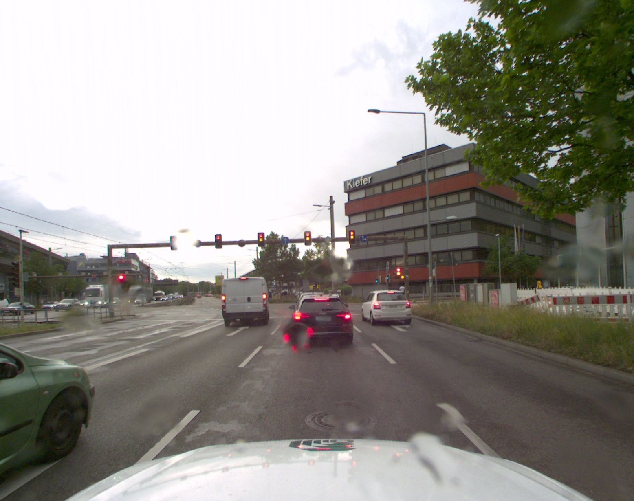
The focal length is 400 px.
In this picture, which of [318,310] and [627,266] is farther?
[627,266]

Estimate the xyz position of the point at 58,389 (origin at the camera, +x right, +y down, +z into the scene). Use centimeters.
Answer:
(-229, 122, 339)

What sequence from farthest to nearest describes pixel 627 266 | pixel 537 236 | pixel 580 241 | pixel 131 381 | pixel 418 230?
pixel 537 236
pixel 418 230
pixel 580 241
pixel 627 266
pixel 131 381

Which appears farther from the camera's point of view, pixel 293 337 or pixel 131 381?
pixel 293 337

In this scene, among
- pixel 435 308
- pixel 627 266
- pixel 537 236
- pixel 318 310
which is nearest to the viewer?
pixel 318 310

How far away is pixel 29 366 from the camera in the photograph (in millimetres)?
3240

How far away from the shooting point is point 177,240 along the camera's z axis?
1141 inches

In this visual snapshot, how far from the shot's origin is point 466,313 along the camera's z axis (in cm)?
1509

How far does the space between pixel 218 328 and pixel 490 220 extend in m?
48.9

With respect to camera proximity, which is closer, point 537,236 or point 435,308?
point 435,308

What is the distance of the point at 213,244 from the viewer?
1152 inches

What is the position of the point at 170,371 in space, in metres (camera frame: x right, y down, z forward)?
(-2.80, 2.29, 7.34)

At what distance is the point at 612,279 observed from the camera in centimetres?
2511

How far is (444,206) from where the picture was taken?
56136mm

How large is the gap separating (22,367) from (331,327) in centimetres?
808

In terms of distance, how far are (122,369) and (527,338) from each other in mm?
9362

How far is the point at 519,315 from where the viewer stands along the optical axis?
1259 cm

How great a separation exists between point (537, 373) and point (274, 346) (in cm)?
637

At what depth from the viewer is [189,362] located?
27.7 feet

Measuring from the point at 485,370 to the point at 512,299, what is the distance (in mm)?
11150

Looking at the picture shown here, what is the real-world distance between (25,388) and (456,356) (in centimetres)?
767

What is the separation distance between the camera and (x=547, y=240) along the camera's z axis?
72494 millimetres

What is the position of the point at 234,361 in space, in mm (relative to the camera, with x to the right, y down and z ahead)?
(-1776, 2374, 8303)
